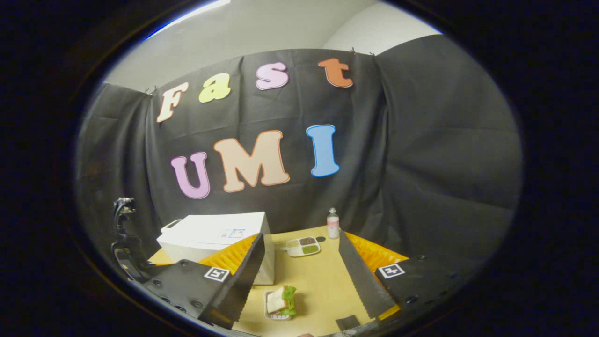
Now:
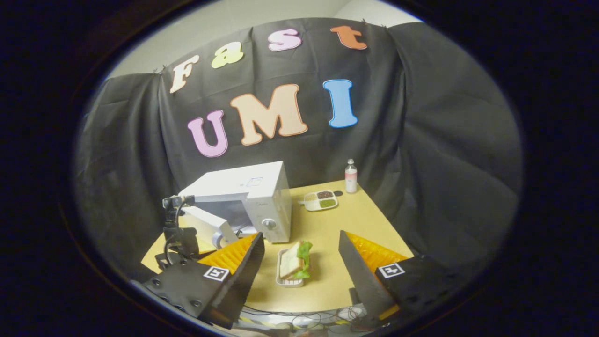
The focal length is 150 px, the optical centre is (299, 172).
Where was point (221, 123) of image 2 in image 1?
[204, 166]
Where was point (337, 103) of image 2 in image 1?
[319, 151]
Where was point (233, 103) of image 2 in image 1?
[216, 146]
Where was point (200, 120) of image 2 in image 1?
[183, 159]
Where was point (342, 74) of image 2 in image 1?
[326, 117]
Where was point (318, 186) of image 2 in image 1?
[301, 232]
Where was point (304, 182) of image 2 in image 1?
[287, 228]
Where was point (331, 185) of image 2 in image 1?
[314, 231]
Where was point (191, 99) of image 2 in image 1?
[176, 134]
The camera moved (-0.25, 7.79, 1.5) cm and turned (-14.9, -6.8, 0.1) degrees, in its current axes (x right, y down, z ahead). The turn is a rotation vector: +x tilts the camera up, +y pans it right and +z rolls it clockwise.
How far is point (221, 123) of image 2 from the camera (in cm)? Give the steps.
In image 1: (204, 166)
Lens distortion: too large to triangulate
Estimated depth ≈ 67.1 cm
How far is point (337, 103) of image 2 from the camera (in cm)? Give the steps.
In image 1: (319, 151)
Lens distortion: too large to triangulate
Estimated depth ≈ 64.4 cm
